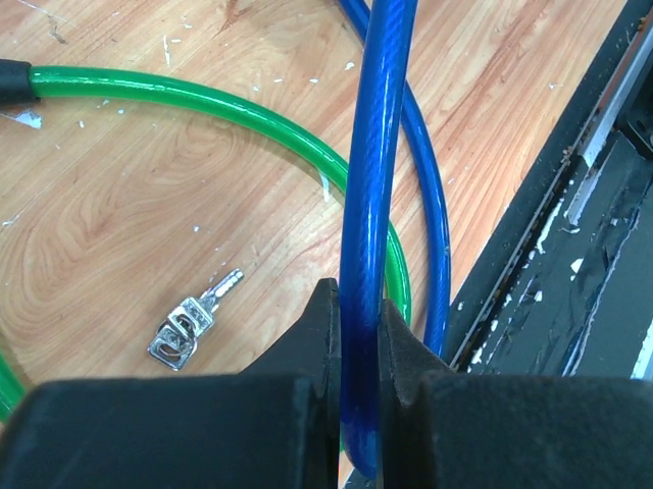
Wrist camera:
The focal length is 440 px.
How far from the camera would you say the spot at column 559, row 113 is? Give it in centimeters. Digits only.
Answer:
31.6
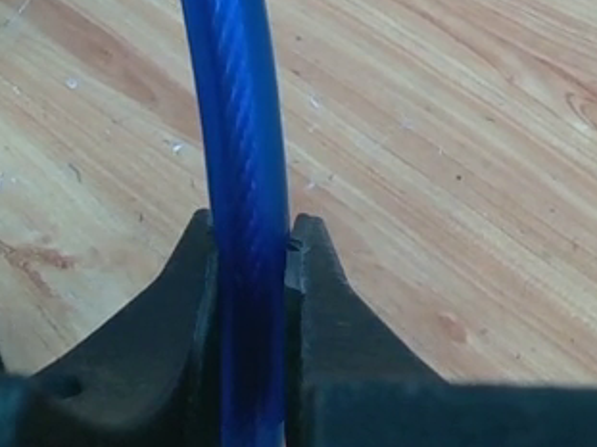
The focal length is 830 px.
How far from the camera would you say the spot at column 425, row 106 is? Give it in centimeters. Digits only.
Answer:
26.3
